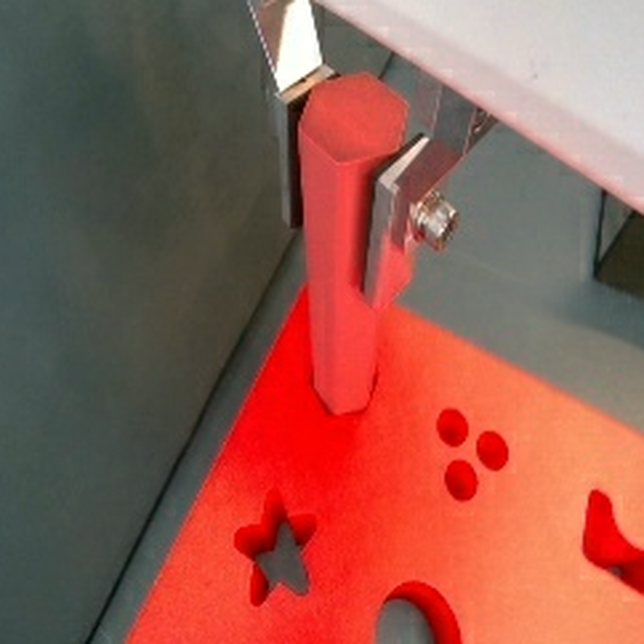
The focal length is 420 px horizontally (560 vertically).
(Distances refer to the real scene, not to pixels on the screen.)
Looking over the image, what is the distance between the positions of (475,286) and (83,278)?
249 millimetres

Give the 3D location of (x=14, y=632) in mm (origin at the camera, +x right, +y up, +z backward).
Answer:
(-143, -108, -189)

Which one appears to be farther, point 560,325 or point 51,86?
point 560,325

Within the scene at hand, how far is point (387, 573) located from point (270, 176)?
0.686ft

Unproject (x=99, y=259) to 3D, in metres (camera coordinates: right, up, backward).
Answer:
(-0.119, 0.025, -0.220)

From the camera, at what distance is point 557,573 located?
179mm

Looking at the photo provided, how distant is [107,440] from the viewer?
0.220 m

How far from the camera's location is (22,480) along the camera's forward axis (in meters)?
0.193

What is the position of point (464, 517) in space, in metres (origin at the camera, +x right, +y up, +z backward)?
(0.065, -0.067, -0.188)

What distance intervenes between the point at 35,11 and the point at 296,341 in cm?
18.1

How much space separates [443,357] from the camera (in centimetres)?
22.1

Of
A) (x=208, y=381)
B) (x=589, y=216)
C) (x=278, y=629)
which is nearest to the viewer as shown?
(x=278, y=629)

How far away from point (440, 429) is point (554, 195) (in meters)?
0.211

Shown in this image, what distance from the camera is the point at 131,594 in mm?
221

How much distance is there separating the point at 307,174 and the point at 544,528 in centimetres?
15.9

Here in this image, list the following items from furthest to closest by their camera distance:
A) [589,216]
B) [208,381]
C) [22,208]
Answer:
[589,216], [208,381], [22,208]

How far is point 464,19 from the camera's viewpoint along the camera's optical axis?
72mm

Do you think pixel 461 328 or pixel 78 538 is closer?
pixel 78 538

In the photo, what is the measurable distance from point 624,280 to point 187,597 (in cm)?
31.2

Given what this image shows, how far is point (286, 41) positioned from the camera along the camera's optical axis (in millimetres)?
120

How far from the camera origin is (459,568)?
0.180m

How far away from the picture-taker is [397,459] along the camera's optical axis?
0.200 m

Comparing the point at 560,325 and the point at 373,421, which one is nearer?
the point at 373,421
